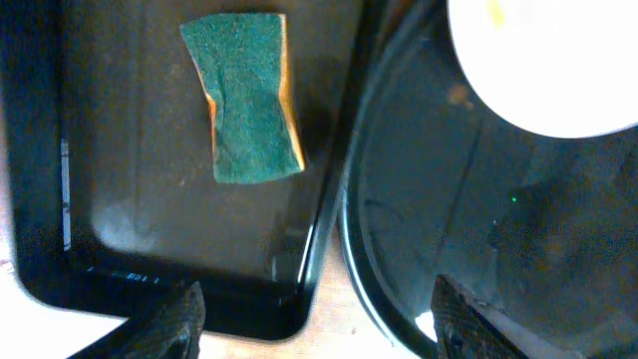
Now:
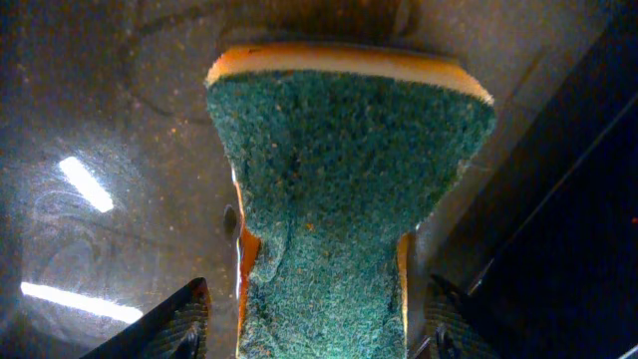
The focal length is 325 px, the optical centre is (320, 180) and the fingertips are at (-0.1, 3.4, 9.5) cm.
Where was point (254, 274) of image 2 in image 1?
[216, 123]
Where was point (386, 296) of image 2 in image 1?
[277, 122]
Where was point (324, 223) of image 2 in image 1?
[232, 74]
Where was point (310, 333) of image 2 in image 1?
[243, 142]
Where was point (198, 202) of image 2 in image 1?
[189, 109]
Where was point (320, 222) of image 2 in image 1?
[230, 73]
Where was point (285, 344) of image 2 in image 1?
[238, 156]
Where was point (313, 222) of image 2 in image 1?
[227, 74]
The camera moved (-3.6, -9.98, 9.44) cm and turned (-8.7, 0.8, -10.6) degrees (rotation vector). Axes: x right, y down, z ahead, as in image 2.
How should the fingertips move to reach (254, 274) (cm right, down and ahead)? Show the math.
In image 1: (216, 123)
Lens distortion: small
With the camera's turn undone = (216, 123) rotated by (8.7, -0.8, 10.6) degrees = (224, 50)
Shift in y = 50 - 274 = -224 px
Pixels from centre = 50 - 180 = -130 px
Depth = (focal length · move down - pixels from centre · move ahead) / shift = (325 · (-9.98) - (-130) · 9.44) / (-224) = (-3243.5 - (-1227.2)) / (-224) = -2016.3 / (-224) = 9.0 cm
Right of the camera = (x - centre x) · depth / focal length = (254 - 320) · 9.0 / 325 = -1.8 cm
Down from the camera = (y - centre y) · depth / focal length = (274 - 180) · 9.0 / 325 = 2.6 cm
Offset = (right, down, depth) - fingertips = (-1.8, 2.6, 9.0) - (-0.1, 3.4, 9.5) = (-1.7, -0.8, -0.5) cm
Between the fingers? yes
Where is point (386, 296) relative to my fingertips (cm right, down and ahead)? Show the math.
In image 1: (277, 122)
Lens distortion: small
With the camera's turn undone = (277, 122) rotated by (8.7, -0.8, 10.6) degrees = (287, 62)
Shift in y = 62 - 296 = -234 px
Pixels from centre = 62 - 180 = -118 px
Depth = (focal length · move down - pixels from centre · move ahead) / shift = (325 · (-9.98) - (-118) · 9.44) / (-234) = (-3243.5 - (-1113.92)) / (-234) = -2129.58 / (-234) = 9.1 cm
Right of the camera = (x - centre x) · depth / focal length = (386 - 320) · 9.1 / 325 = 1.8 cm
Down from the camera = (y - centre y) · depth / focal length = (296 - 180) · 9.1 / 325 = 3.2 cm
Offset = (right, down, depth) - fingertips = (1.8, 3.2, 9.1) - (-0.1, 3.4, 9.5) = (1.9, -0.2, -0.4) cm
Between the fingers? yes
